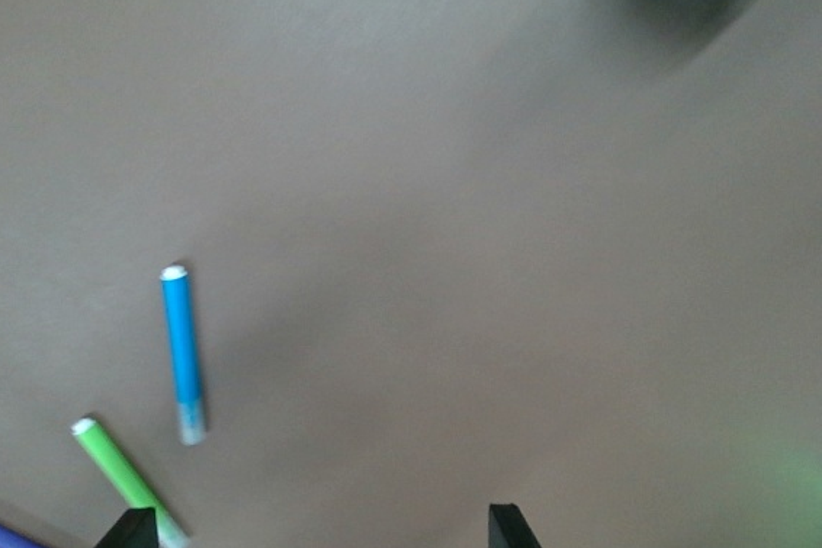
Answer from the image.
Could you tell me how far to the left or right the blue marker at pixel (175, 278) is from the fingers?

Left by 0.108 m

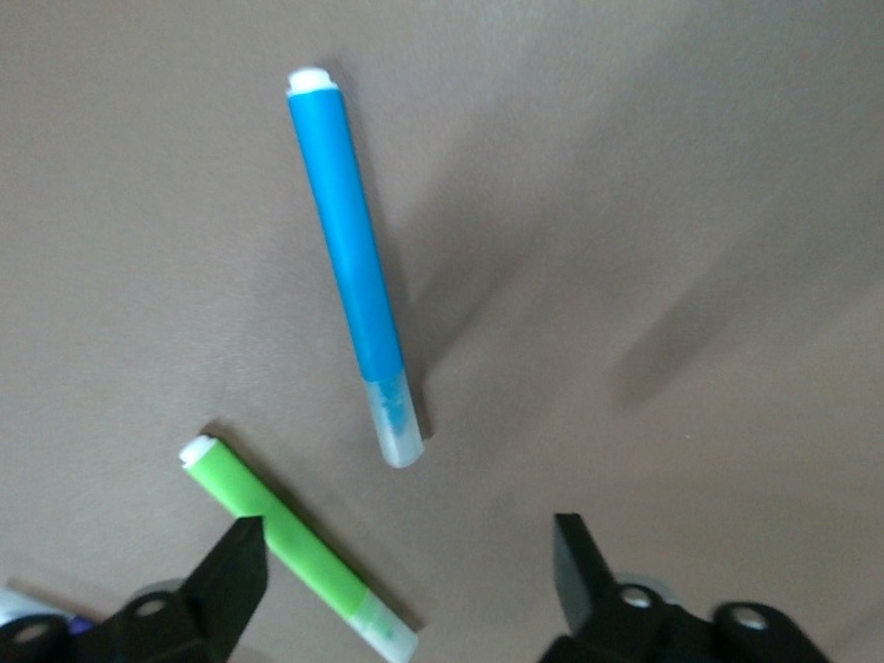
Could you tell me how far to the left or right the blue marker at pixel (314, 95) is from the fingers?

Left by 0.026 m

